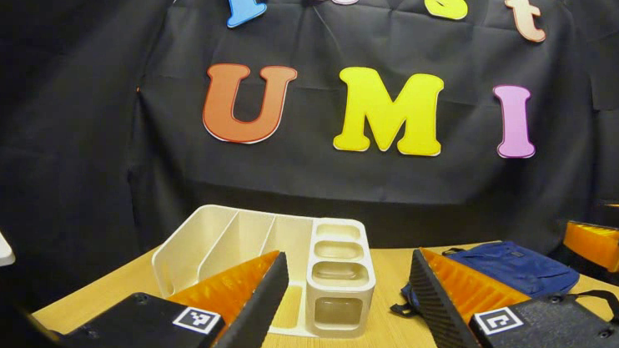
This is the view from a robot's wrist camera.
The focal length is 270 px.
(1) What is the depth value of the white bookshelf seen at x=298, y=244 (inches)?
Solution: I'd estimate 20.0 inches.
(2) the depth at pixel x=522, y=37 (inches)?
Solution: Its depth is about 23.5 inches.
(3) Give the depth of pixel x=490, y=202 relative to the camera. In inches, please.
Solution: It's 28.6 inches away.
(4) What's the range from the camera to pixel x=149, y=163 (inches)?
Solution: 30.3 inches, roughly.
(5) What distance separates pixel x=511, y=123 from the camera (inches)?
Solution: Roughly 26.0 inches from the viewpoint.
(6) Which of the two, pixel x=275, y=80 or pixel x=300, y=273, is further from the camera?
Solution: Pixel x=275, y=80.
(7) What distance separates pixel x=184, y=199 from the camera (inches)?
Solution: Close to 30.5 inches.
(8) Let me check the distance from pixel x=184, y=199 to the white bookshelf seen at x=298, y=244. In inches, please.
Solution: Best guess: 18.2 inches.
